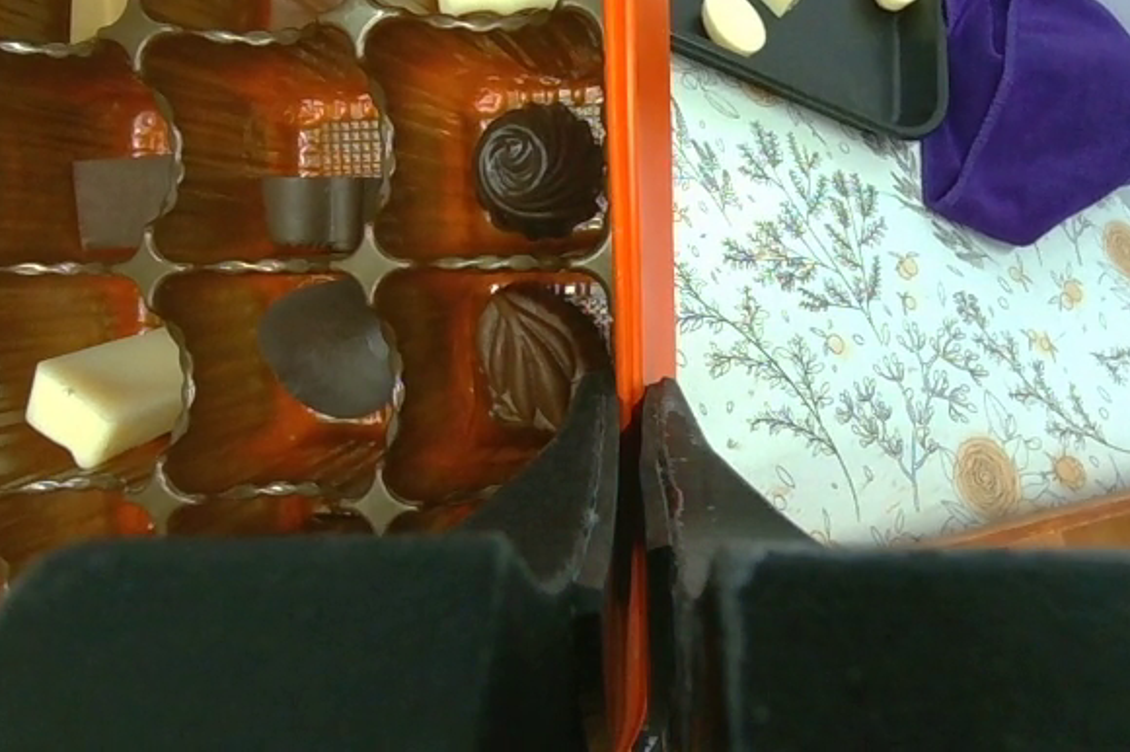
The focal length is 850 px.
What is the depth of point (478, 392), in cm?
17.8
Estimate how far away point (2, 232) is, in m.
0.180
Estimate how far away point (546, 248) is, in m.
0.177
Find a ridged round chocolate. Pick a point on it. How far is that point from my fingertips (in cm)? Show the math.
Where the fingertips would meet: pixel (635, 398), depth ~ 14.9 cm
Ridged round chocolate: pixel (536, 147), depth ~ 16.9 cm
Forward = object depth - fingertip depth = 16.9 - 14.9 = 2.0 cm
Right of the fingertips ~ -2.0 cm
Down from the fingertips ~ -4.8 cm
Straight-line distance = sqrt(forward**2 + right**2 + down**2) = sqrt(2.0**2 + (-2.0)**2 + (-4.8)**2) = 5.6 cm
